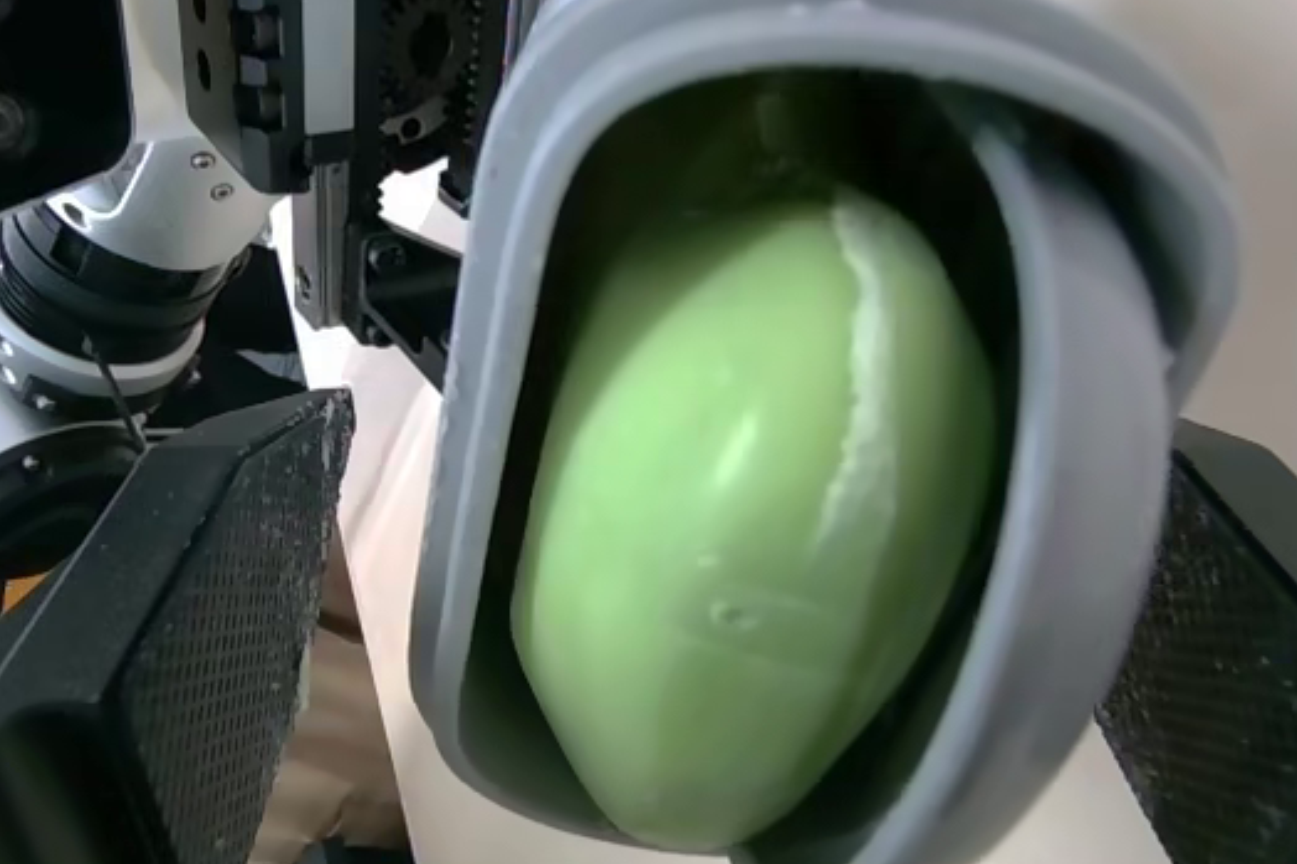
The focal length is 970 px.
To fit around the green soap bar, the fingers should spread 2.7 cm.
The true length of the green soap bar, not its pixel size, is 4.5 cm.
